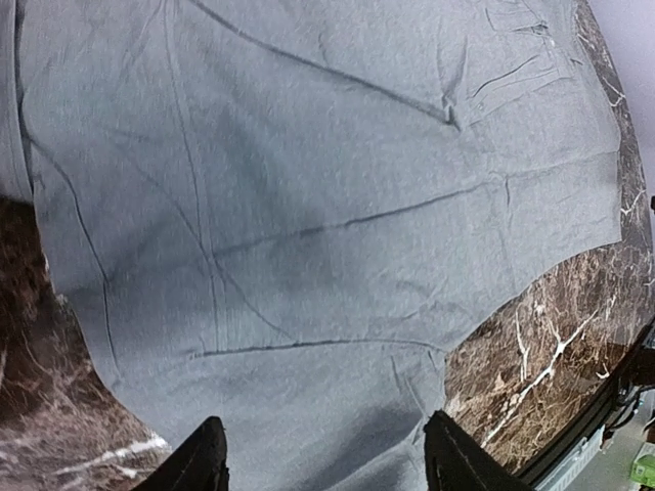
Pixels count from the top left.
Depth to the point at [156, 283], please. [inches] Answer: Close to 6.4 inches.
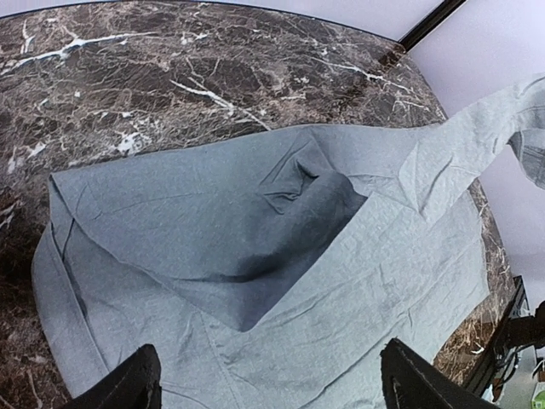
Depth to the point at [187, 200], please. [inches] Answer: Close to 9.6 inches.
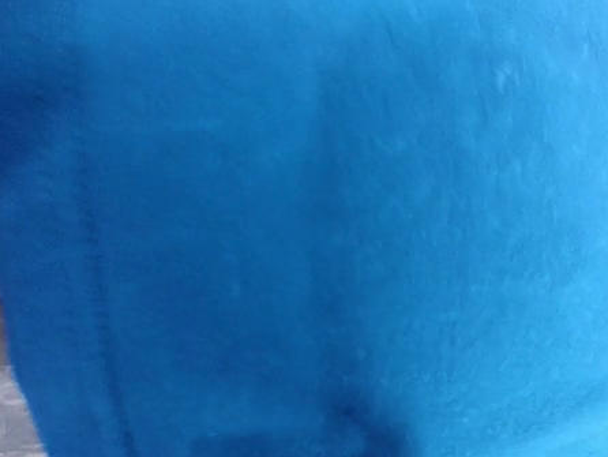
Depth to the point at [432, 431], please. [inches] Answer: Close to 3.7 inches.
